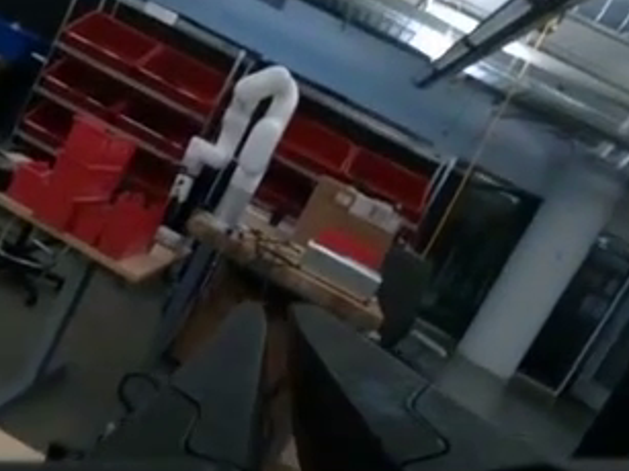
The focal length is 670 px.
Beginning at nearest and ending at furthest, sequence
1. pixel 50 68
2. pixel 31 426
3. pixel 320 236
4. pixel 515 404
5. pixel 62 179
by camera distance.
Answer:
pixel 62 179, pixel 31 426, pixel 320 236, pixel 50 68, pixel 515 404

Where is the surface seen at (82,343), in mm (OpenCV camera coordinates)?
(-1173, 546, 3243)

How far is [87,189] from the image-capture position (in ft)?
7.27

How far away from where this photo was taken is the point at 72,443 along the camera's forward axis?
241.0 cm

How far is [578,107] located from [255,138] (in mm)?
3427

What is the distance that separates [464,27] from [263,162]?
2.67 metres

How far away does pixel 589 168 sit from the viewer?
215.63 inches

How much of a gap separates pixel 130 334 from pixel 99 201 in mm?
1561

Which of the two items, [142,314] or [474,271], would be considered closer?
[142,314]

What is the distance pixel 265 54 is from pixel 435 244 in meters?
1.99

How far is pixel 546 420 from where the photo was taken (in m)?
5.16

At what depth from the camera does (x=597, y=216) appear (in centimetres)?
549.7

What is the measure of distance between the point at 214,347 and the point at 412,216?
5.26 meters

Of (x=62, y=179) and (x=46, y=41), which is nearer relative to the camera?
(x=62, y=179)

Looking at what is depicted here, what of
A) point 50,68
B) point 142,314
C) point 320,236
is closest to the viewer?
point 320,236

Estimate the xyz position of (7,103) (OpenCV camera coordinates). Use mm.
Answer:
(-2257, -973, 4596)

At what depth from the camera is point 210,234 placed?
245.2cm

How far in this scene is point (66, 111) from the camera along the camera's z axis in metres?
4.70

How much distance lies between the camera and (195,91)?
4878 mm

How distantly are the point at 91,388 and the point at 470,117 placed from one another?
11.928 ft

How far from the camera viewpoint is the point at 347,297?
2.45 metres

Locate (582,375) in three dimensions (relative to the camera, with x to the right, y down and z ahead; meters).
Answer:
(2.077, 1.100, 5.560)

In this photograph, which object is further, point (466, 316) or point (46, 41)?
point (466, 316)
